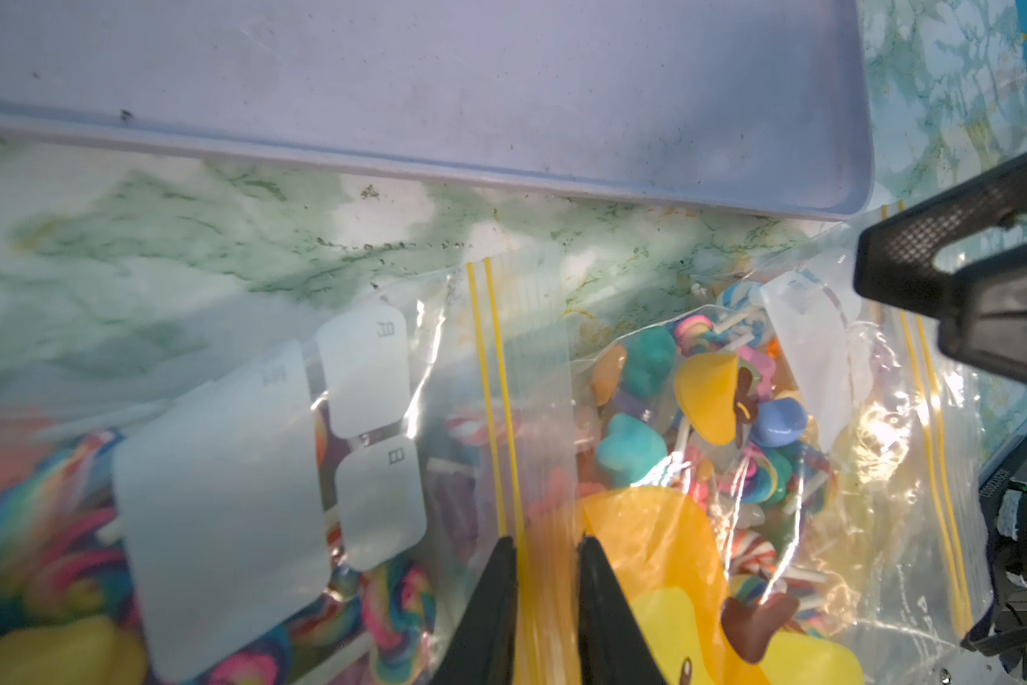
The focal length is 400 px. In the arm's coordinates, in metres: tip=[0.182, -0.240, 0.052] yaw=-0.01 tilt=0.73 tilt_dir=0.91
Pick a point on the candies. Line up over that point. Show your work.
Candies: pixel (712, 397)
Where the gripper would land: (540, 559)
Error right in the picture ≈ 0.063 m
Error up in the picture ≈ 0.034 m
Picture right, in the arm's axes = (cos(yaw), sin(yaw)) = (cos(-0.01), sin(-0.01)) = (1.000, -0.010)
Picture up, in the arm's axes = (-sin(yaw), cos(yaw)) = (0.010, 1.000)
Move = error right * picture right + error up * picture up = 0.063 * (1.000, -0.010) + 0.034 * (0.010, 1.000) = (0.063, 0.033) m
New position = tip + move = (0.182, -0.240) + (0.063, 0.033) = (0.245, -0.207) m
Length of the move = sqrt(0.063^2 + 0.033^2) = 0.071 m
Already lined up (within 0.02 m)? 0.071 >= 0.02, so no
